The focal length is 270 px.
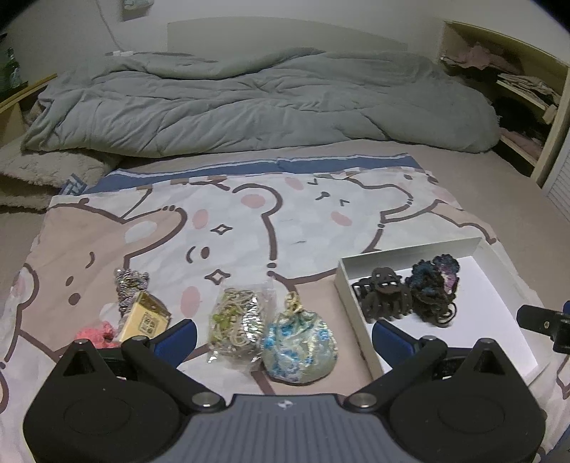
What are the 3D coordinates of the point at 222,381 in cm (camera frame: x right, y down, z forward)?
(-7.0, 13.9, 27.5)

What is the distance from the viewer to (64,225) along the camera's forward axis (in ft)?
1.32

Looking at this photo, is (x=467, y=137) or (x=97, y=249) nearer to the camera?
(x=97, y=249)

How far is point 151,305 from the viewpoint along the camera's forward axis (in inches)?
11.76

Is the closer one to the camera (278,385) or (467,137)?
(278,385)

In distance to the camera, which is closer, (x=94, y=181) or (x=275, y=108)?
(x=94, y=181)

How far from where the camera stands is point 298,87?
75.7 cm

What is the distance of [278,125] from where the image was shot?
673mm

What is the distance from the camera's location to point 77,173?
490 mm

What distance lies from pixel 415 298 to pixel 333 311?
0.393ft

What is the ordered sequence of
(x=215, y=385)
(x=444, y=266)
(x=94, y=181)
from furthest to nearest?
(x=94, y=181) > (x=444, y=266) > (x=215, y=385)

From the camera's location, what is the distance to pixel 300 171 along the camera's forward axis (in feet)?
1.93

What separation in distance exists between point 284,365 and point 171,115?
2.159 ft

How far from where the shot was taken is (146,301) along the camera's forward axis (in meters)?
0.29

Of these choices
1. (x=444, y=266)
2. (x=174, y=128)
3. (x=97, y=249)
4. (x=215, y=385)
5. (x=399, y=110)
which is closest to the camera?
(x=215, y=385)

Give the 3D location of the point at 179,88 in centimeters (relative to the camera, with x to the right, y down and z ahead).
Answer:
(-32.7, -53.4, 65.5)

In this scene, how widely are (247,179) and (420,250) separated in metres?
0.36

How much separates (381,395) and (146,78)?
961 millimetres

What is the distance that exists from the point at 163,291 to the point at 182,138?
0.45m

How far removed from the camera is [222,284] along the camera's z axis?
0.37m

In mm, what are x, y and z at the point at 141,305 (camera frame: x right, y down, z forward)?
(-172, 55, 286)

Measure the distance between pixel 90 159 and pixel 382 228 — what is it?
730 mm

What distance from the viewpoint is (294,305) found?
0.33m
